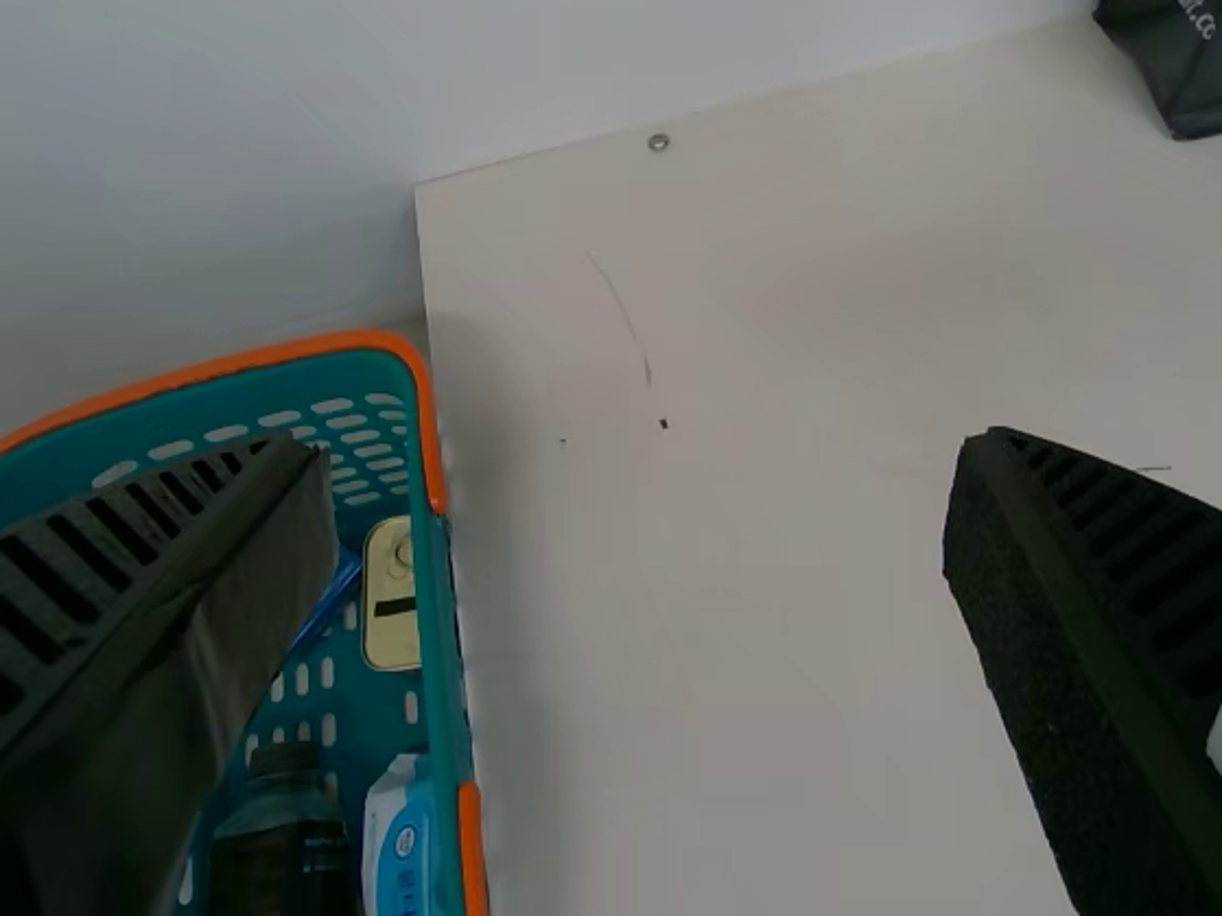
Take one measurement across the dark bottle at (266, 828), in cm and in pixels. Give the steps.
Actual span ≈ 7.0 cm
Endpoints: (217, 828), (346, 828)
Span in pixels = 346 - 217 = 129 px
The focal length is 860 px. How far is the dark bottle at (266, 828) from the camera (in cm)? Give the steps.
Distance = focal length * actual span / span in pixels = 860 * 7.0 / 129 = 46.7 cm
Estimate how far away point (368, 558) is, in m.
0.561
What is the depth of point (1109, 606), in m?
0.081
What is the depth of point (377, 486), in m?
0.592
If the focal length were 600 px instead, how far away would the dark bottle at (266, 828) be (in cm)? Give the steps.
Distance = focal length * actual span / span in pixels = 600 * 7.0 / 129 = 32.6 cm
